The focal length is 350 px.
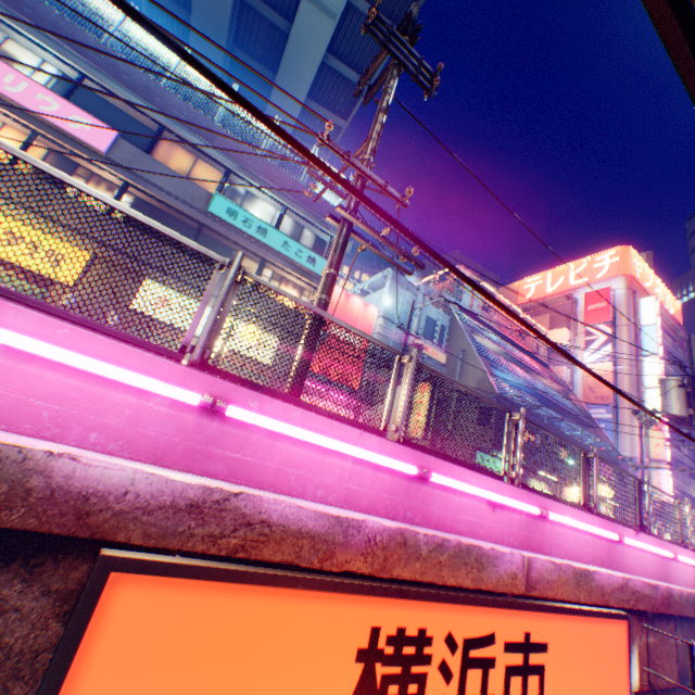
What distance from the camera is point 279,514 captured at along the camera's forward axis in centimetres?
248

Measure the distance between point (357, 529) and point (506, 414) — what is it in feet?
13.1

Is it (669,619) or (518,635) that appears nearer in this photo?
(518,635)

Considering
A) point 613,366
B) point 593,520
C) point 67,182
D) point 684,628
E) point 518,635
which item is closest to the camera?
point 67,182

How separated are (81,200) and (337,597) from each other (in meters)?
15.0

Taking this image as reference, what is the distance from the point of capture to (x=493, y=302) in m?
2.13

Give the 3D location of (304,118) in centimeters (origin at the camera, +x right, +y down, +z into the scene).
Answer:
(-327, -1744, 2652)

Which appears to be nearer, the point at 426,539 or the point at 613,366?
the point at 426,539

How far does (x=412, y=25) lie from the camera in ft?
23.4

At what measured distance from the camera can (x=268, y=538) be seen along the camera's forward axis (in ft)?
7.93

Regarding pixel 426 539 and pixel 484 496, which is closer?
pixel 426 539

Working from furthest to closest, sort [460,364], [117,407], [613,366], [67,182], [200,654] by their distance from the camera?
[613,366] → [460,364] → [67,182] → [117,407] → [200,654]

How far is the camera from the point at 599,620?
457 cm

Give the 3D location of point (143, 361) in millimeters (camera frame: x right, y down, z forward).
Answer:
(-1548, 103, 2643)

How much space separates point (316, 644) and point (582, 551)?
503 cm

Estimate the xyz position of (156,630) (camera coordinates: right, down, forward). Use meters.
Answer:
(-1.12, 1.66, 2.04)

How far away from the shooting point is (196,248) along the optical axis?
3494mm

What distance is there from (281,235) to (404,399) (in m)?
13.0

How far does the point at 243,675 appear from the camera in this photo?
2240 millimetres

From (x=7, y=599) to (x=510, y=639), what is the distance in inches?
168

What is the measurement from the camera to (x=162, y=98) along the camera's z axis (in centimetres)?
1370

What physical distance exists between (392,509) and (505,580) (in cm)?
139

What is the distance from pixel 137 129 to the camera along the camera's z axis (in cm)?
1364
